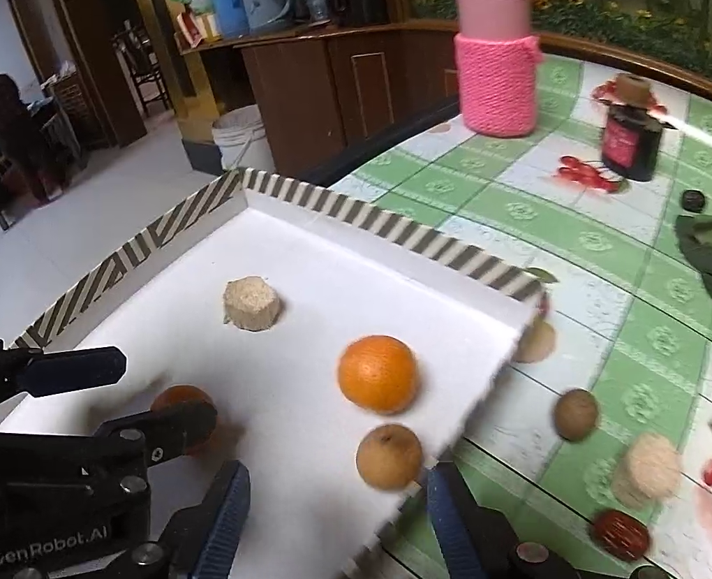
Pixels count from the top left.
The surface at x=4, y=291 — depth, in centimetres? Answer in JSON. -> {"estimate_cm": 185.2}
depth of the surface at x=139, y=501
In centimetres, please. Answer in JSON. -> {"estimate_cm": 8.9}
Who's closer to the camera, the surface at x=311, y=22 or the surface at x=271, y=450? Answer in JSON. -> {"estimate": "surface at x=271, y=450"}
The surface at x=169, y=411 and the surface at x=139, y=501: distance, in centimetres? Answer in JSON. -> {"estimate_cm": 5.0}
